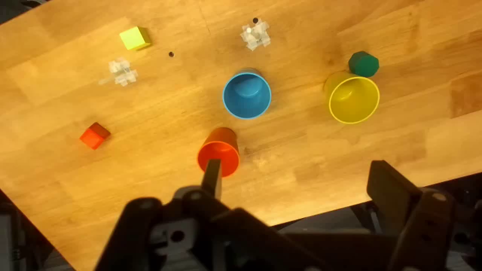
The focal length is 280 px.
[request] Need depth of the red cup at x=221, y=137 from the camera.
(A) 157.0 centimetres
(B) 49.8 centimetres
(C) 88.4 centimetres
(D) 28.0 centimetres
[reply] B
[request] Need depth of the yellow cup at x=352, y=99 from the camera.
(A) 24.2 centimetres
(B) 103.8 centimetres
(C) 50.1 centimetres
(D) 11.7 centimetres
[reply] C
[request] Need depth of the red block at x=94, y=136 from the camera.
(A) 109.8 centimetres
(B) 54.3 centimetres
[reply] B
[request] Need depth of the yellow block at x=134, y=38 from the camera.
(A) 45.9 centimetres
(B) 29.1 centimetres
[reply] A
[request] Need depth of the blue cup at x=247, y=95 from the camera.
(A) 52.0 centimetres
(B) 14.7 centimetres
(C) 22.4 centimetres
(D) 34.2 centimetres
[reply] A
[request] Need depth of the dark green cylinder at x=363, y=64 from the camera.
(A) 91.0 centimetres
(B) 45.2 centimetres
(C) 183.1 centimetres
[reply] B
